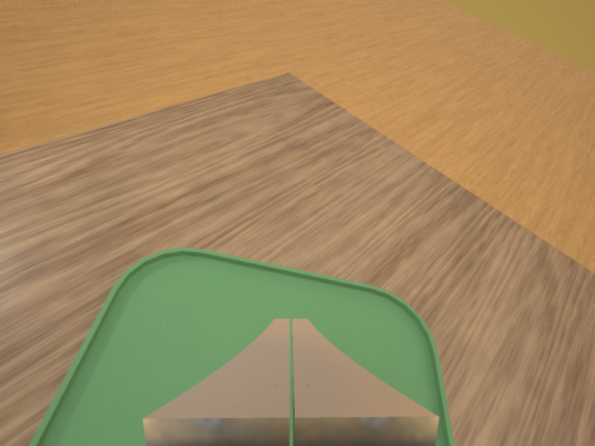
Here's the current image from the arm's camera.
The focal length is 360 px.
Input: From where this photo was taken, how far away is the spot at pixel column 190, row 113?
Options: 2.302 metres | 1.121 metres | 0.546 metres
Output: 0.546 metres
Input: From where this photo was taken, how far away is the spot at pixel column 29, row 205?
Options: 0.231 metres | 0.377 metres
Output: 0.377 metres
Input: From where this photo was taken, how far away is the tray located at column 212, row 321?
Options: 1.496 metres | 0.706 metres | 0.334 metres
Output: 0.334 metres
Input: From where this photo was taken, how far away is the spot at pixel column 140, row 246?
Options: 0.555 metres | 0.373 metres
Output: 0.373 metres
